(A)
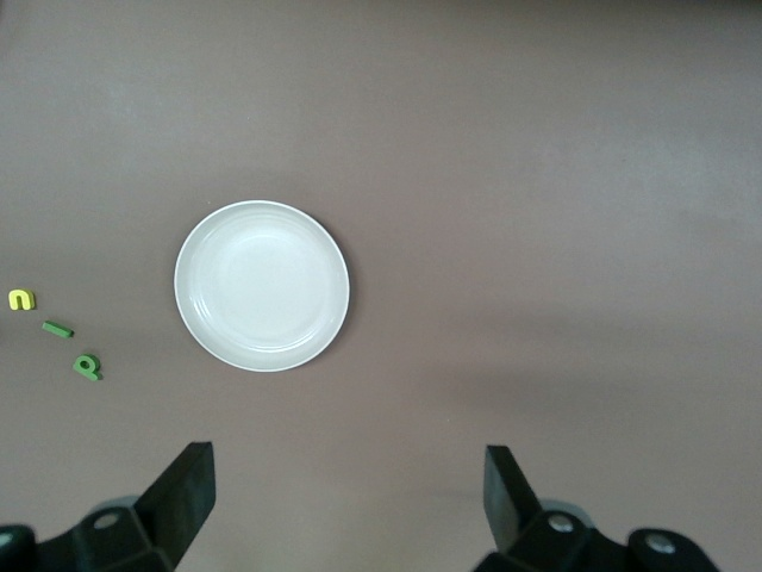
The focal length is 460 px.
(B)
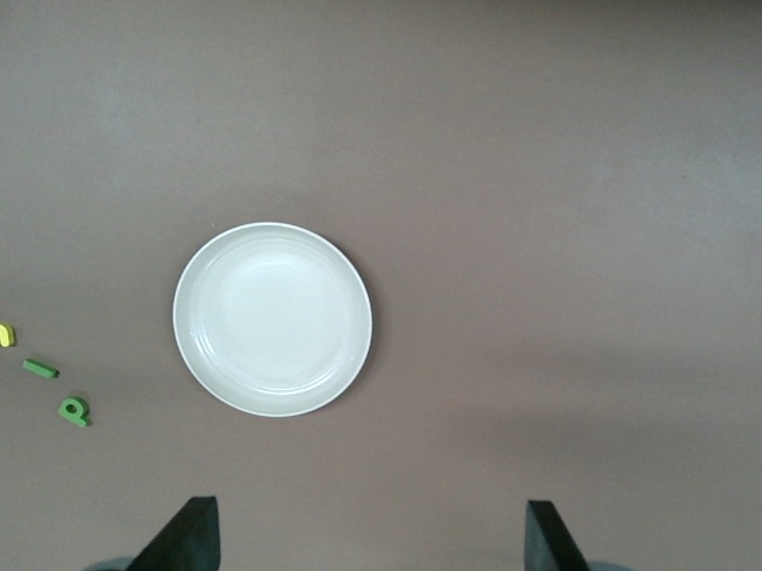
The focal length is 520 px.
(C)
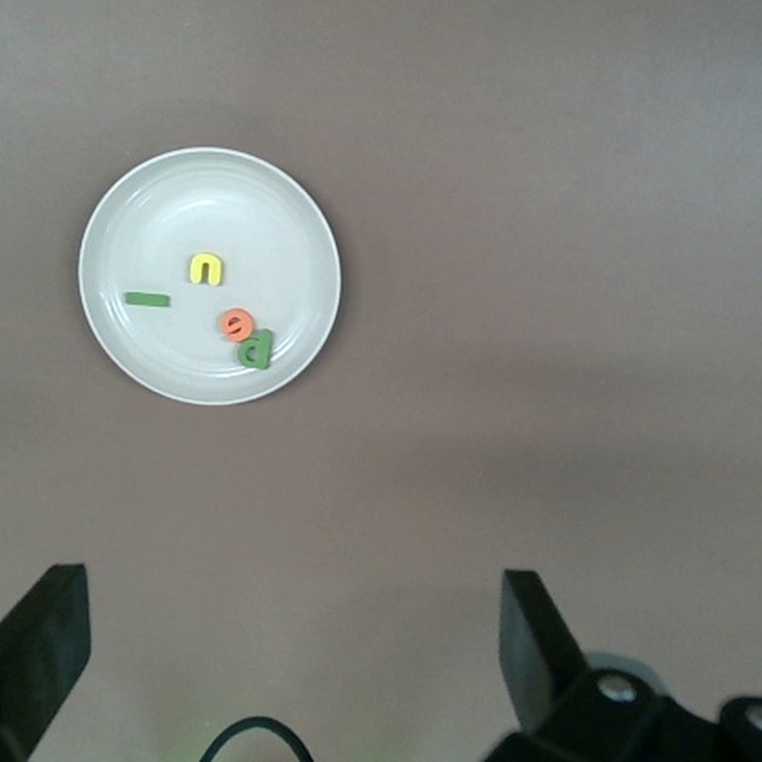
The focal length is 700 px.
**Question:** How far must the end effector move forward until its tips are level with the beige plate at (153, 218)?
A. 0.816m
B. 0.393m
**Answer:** B. 0.393m

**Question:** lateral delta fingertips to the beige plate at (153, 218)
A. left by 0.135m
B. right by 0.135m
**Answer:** A. left by 0.135m

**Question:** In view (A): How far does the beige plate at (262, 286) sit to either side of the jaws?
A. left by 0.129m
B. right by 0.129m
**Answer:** A. left by 0.129m

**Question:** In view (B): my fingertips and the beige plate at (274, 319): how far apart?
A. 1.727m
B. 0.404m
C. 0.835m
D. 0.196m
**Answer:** B. 0.404m

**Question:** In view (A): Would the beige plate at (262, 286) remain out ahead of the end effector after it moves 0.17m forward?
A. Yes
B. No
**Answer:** A. Yes

